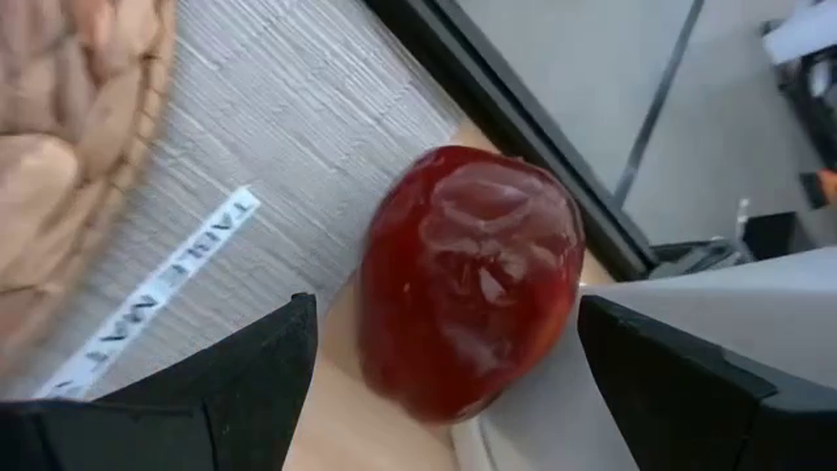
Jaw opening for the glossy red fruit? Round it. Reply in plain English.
In reality, the glossy red fruit is 7 cm wide.

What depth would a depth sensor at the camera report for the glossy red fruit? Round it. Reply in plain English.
Seen from the camera, the glossy red fruit lies at a depth of 14 cm.

